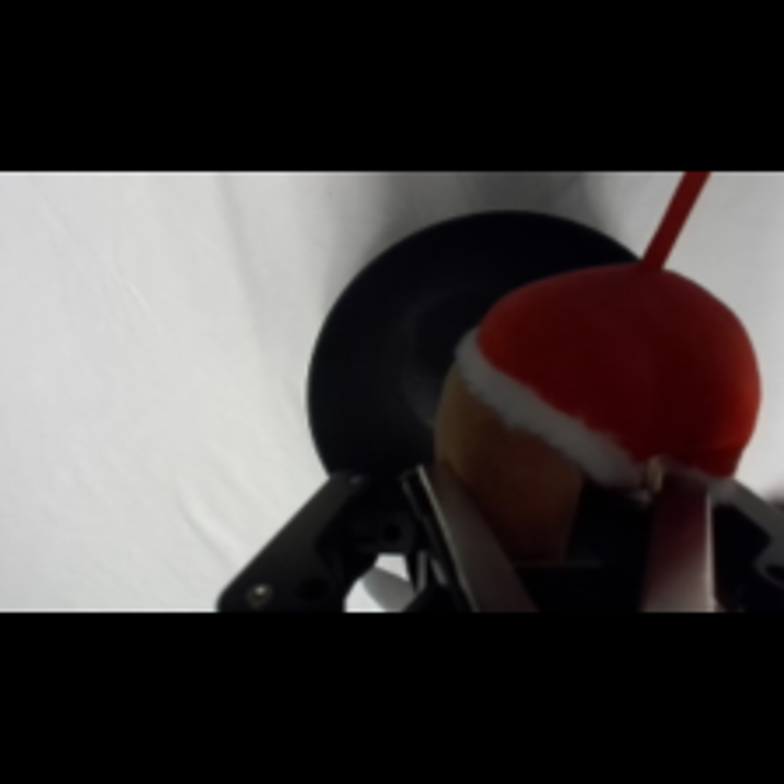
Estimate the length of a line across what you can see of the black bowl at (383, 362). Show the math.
Real size ~ 14.6 cm
Opposite edges: (316, 446), (548, 218)
Size in pixels = sqrt((548 - 316)**2 + (446 - 218)**2) = 325 px
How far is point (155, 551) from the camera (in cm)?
32.8
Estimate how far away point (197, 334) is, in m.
0.265
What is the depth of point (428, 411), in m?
0.258
